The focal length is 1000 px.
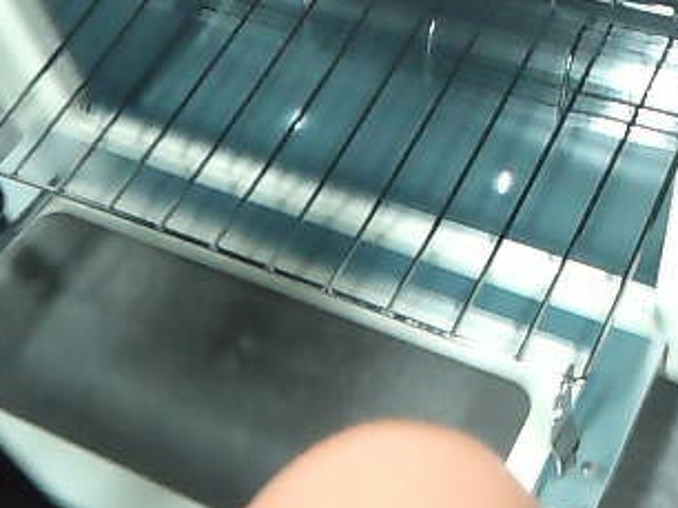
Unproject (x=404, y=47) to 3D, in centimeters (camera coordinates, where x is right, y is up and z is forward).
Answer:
(3.1, 9.6, 47.2)

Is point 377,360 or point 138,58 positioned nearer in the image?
point 377,360

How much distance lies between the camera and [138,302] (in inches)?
17.40

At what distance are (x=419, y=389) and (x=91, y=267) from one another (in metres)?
0.164

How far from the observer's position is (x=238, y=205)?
17.41 inches

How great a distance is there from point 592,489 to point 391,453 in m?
0.275

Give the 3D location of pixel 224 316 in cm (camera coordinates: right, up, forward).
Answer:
(-4.9, -2.7, 43.1)

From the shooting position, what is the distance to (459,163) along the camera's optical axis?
439 millimetres

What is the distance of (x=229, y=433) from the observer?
0.398 metres

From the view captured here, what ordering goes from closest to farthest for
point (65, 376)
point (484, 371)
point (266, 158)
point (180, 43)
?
point (484, 371)
point (65, 376)
point (266, 158)
point (180, 43)

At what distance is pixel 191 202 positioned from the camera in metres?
0.453

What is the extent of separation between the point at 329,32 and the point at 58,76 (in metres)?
0.135

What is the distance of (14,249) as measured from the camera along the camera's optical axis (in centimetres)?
47.0

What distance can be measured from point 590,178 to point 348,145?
107mm

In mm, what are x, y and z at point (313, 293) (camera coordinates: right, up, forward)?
(-11, -17, 429)

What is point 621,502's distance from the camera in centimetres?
35.6

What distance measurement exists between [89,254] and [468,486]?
0.383 metres

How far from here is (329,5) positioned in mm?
496

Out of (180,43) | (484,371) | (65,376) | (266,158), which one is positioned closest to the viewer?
(484,371)

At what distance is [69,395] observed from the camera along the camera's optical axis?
420mm

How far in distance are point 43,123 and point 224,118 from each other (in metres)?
0.081

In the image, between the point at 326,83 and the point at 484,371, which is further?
the point at 326,83

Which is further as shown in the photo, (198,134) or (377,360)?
(198,134)
